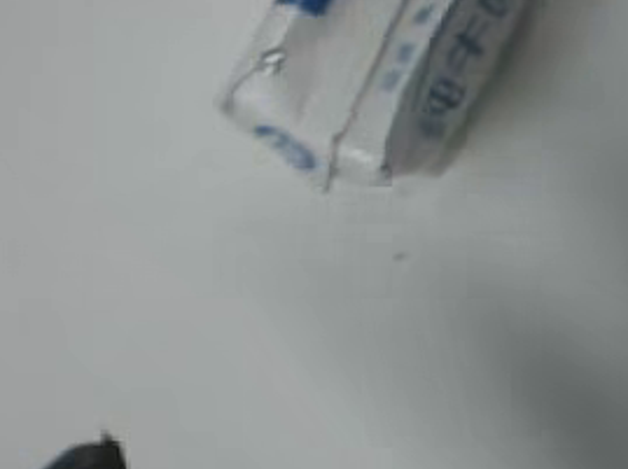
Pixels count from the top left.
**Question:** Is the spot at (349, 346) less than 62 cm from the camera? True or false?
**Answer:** true

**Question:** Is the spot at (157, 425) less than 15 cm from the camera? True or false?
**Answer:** false

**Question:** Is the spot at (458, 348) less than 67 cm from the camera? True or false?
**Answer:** true

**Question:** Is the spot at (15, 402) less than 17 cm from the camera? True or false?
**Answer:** false

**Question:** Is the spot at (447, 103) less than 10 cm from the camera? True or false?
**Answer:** false

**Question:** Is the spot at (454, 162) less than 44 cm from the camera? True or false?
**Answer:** true

